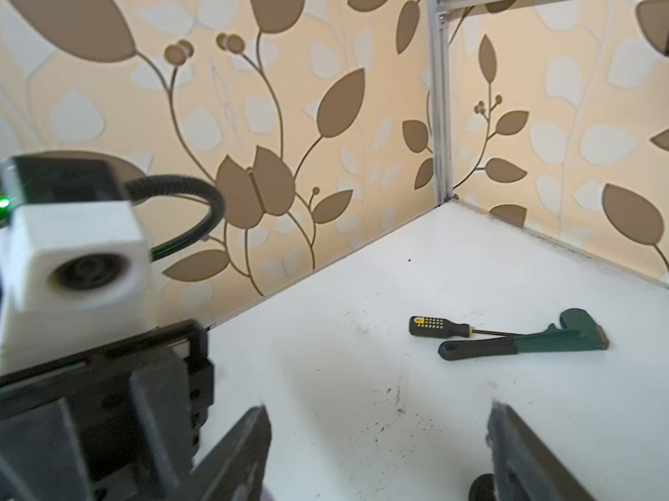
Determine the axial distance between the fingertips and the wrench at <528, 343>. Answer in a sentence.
It's 10.8 in.
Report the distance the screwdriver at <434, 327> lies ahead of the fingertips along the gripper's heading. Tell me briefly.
12.3 in along the approach axis.
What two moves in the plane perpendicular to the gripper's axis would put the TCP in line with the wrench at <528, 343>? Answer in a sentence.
The alignment correction needed for the wrench at <528, 343> in the tool frame is 8.3 in right and 9.1 in down.
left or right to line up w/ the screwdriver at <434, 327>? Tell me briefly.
Confirmed: right.
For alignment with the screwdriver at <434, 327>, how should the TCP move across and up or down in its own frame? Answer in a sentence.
The gripper should go 3.5 in right and 9.3 in down.
